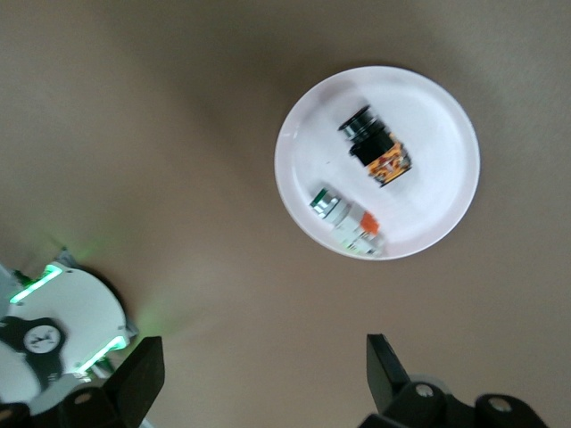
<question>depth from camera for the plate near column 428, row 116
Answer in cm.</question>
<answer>29.5 cm.</answer>
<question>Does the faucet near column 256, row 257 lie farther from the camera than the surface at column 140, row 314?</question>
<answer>Not in frame.</answer>
